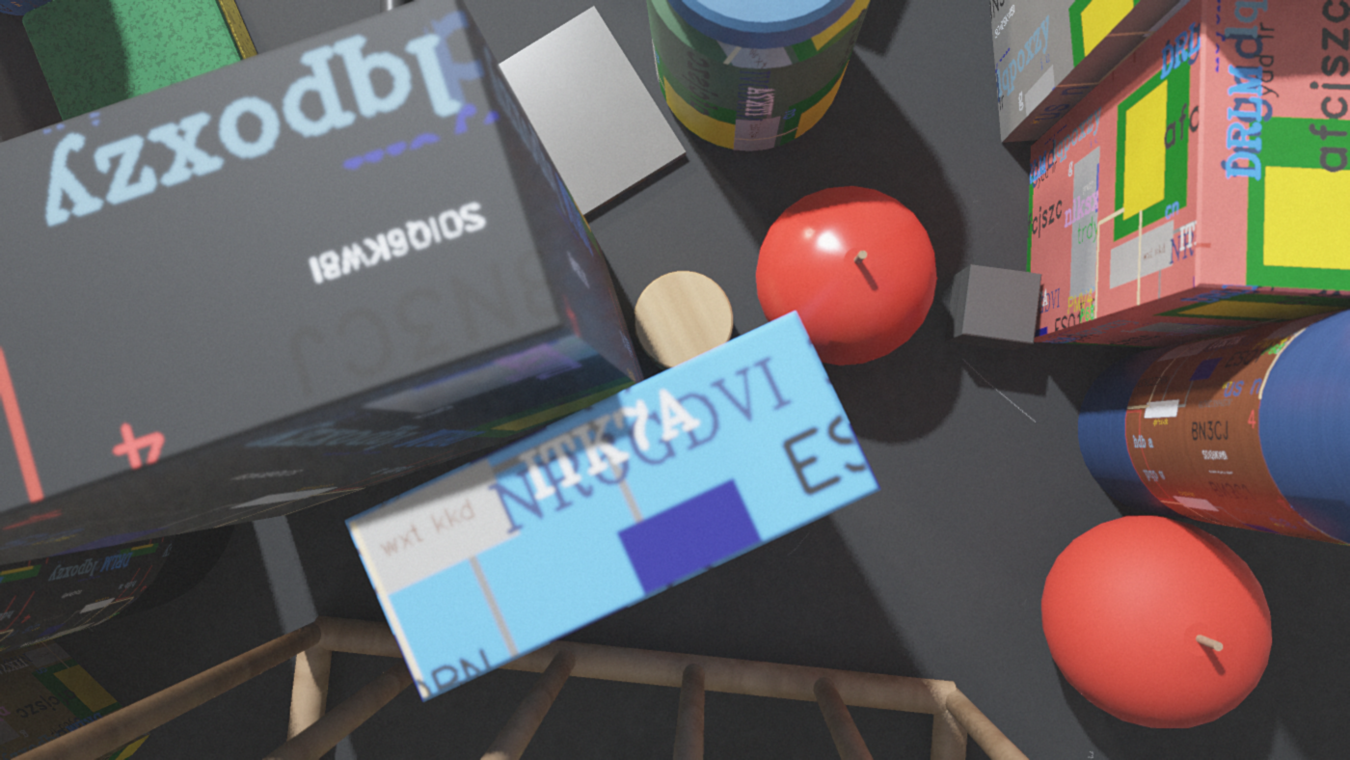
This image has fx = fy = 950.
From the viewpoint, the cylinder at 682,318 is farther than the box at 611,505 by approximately 157 millimeters.
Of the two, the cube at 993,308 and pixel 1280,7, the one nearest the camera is pixel 1280,7.
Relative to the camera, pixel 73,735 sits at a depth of 212 millimeters.
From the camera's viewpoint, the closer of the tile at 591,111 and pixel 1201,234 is pixel 1201,234.
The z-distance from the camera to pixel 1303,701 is 340 millimeters.
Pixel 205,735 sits 353 millimeters from the camera.
